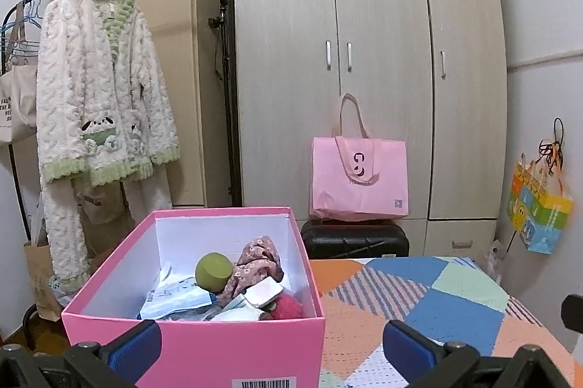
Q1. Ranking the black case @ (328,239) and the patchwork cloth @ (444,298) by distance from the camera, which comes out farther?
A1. the black case

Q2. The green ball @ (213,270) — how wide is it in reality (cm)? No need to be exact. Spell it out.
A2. four centimetres

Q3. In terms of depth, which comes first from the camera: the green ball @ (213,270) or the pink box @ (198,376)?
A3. the pink box

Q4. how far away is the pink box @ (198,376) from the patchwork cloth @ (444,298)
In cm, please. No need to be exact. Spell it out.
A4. thirty-seven centimetres

